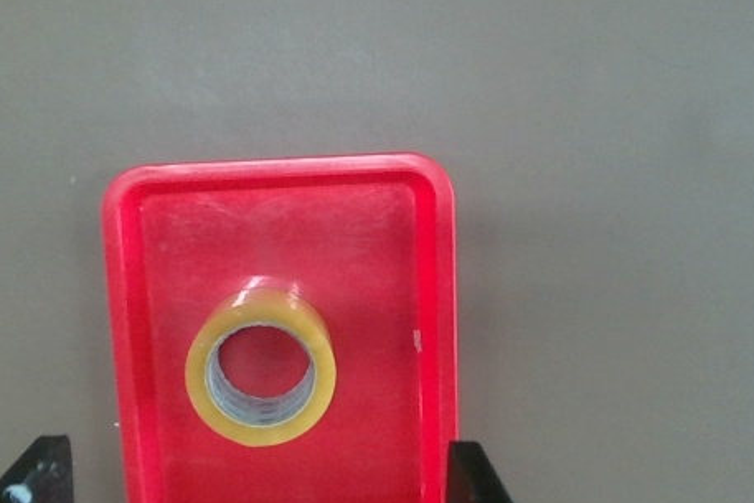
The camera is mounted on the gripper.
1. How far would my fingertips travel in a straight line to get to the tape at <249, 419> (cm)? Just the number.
34.1
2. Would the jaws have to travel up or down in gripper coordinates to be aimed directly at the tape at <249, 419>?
down
